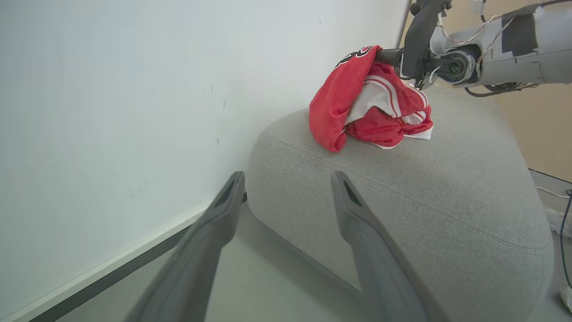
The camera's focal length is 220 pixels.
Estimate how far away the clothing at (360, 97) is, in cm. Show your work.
Real span ≈ 19.2 cm
Edge pixels: (312, 101), (424, 94)
Apparent span = √((424 - 312)² + (101 - 94)²) = 112 px
Distance from the camera = focal length · real span / apparent span = 220 · 19.2 / 112 = 37.7 cm
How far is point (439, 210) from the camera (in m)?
0.305
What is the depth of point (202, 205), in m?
0.566
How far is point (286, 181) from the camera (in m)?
0.421
